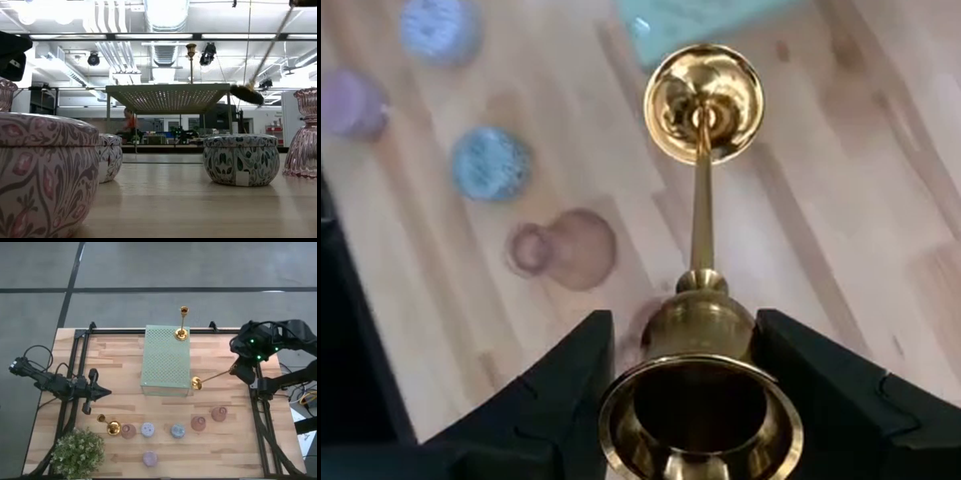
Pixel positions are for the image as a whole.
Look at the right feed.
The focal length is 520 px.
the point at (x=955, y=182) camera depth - 363 mm
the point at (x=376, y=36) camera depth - 529 mm
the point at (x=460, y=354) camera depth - 483 mm
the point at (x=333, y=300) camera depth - 673 mm
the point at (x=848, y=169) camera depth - 385 mm
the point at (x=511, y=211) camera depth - 473 mm
